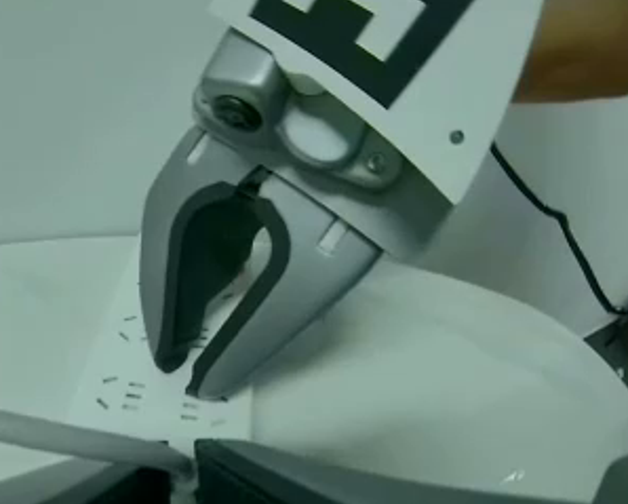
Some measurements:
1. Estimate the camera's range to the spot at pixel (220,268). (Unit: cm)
16.2 centimeters
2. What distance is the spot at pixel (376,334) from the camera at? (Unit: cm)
24.4 centimeters
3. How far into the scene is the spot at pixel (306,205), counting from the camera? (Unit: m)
0.129 meters
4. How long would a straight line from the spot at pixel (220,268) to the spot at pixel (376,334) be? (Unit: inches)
5.3 inches
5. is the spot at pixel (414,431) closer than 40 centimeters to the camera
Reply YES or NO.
YES
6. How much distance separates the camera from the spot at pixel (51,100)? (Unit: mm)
170 millimeters
